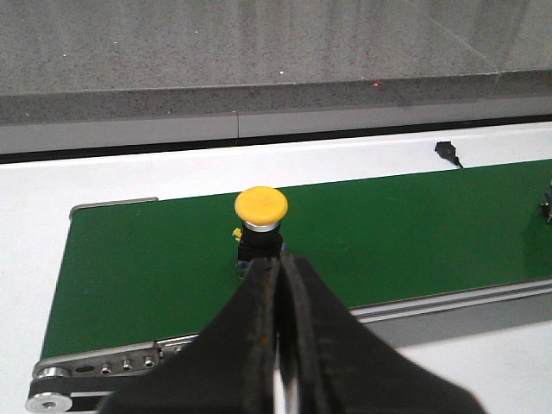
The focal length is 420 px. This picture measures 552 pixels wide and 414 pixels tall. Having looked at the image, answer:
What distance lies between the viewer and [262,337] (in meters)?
0.076

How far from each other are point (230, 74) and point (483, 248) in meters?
0.369

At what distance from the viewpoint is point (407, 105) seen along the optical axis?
2.032ft

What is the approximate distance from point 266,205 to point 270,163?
281mm

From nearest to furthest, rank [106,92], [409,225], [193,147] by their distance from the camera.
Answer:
[409,225], [106,92], [193,147]

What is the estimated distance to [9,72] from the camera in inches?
21.27

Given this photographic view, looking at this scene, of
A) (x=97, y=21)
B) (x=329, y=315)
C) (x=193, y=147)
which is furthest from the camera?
(x=97, y=21)

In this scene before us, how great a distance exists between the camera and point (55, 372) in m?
0.280

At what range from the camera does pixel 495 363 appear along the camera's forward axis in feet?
1.201

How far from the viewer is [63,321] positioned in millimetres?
309

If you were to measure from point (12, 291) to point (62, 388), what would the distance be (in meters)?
0.176

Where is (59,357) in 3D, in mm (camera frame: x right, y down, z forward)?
(-146, 114, 287)

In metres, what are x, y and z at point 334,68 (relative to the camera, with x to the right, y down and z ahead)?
(0.080, -0.166, 0.589)

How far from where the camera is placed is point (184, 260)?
356 millimetres

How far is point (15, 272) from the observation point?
42.1 cm

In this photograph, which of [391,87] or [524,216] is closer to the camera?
[524,216]

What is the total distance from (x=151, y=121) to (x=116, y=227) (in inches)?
8.63

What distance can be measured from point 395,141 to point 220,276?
38.7 cm

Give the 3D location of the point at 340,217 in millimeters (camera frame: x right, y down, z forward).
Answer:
(60, 28, 402)

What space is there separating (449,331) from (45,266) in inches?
15.60

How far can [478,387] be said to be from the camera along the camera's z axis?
13.78 inches

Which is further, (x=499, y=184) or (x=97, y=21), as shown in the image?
(x=97, y=21)

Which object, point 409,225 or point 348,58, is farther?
point 348,58
